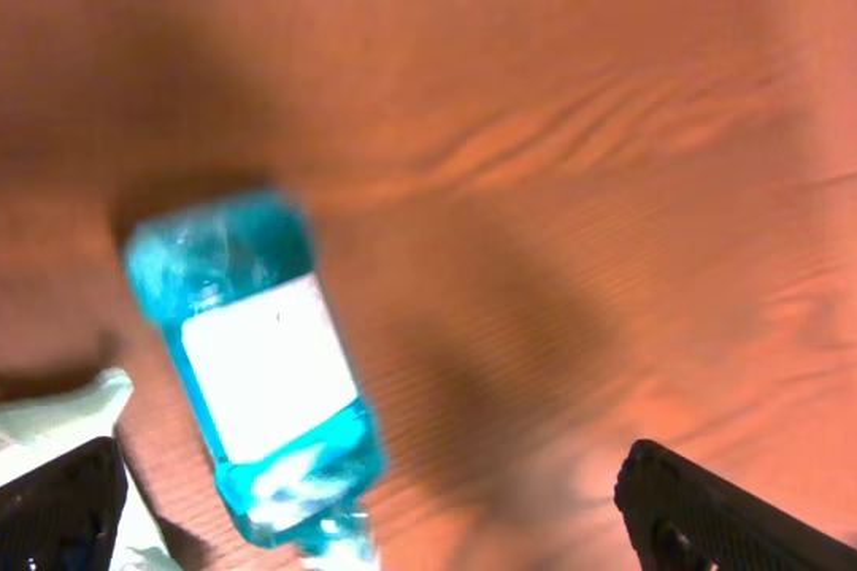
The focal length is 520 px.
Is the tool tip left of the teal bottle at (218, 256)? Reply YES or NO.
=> NO.
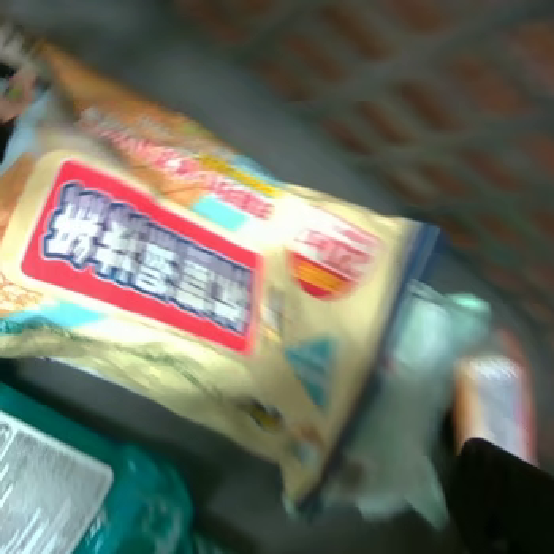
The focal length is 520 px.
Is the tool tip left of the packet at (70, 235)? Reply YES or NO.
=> NO.
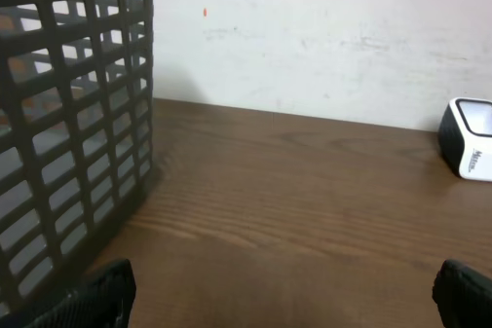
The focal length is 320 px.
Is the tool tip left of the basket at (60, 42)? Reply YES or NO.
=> NO.
